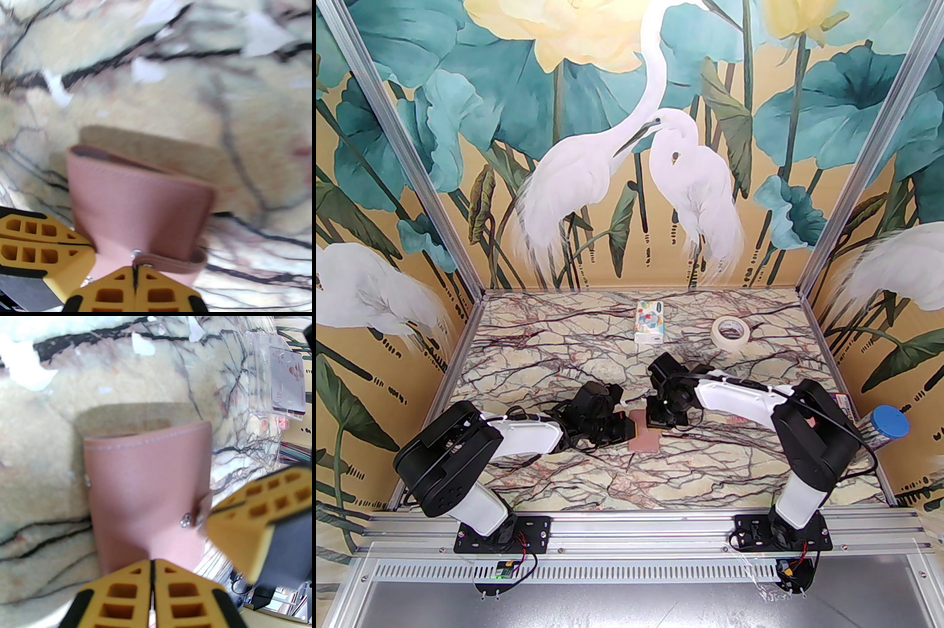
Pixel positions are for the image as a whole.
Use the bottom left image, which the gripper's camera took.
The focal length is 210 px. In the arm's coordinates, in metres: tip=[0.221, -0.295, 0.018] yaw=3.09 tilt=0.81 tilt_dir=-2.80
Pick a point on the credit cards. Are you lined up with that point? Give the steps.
Credit cards: pixel (288, 386)
Spot straight below the gripper: (125, 549)
Offset right in the image ≈ 0.228 m
Offset up in the image ≈ 0.129 m
Image right, in the arm's axes = (cos(yaw), sin(yaw)) = (cos(3.09), sin(3.09)) = (-0.999, 0.052)
Image up, in the arm's axes = (-sin(yaw), cos(yaw)) = (-0.052, -0.999)
Move = offset right × image right + offset up × image up = 0.228 × (-0.999, 0.052) + 0.129 × (-0.052, -0.999) = (-0.234, -0.117) m
Target = tip + move = (0.221, -0.295) + (-0.234, -0.117) = (-0.013, -0.412) m
Length of the move = √((-0.234)² + (-0.117)²) = 0.262 m
Lined up (within 0.02 m)? 0.262 ≥ 0.02, so no
